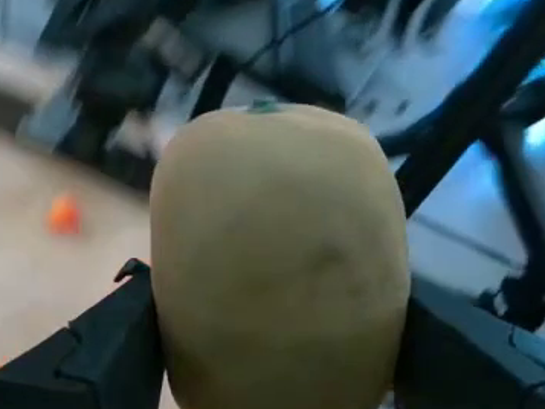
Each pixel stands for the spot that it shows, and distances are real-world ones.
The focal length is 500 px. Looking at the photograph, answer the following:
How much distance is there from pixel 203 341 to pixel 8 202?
0.51 m

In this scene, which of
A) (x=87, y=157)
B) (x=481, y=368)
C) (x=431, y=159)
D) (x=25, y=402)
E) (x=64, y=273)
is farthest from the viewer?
(x=87, y=157)

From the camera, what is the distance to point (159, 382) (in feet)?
0.30

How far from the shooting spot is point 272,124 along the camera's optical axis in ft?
0.28

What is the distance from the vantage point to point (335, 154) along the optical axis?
3.34 inches

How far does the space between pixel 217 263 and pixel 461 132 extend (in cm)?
49.1

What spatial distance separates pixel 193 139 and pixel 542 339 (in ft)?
0.20

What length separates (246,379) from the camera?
8.6 centimetres

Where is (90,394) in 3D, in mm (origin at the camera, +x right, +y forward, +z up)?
(-22, 59, -23)

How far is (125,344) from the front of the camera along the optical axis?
0.235 ft

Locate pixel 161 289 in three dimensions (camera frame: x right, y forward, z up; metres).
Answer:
(-0.020, 0.087, -0.015)

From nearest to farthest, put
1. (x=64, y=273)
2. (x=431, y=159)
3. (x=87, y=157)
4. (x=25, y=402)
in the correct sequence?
(x=25, y=402)
(x=64, y=273)
(x=431, y=159)
(x=87, y=157)

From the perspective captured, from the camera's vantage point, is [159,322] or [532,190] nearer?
[159,322]

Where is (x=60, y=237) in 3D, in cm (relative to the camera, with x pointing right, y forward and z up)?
(-22.9, 51.3, -3.5)

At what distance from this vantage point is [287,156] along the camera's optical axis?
0.08 metres

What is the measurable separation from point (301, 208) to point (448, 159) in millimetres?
496

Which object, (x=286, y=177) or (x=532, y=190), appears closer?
(x=286, y=177)

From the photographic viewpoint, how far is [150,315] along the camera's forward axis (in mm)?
84

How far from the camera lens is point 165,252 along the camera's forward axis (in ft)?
0.28

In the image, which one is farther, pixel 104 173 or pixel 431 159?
pixel 104 173

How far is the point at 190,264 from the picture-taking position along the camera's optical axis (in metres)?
0.08

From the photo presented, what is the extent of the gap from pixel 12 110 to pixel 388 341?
2.112ft

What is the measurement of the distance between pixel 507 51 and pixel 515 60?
1.1 cm
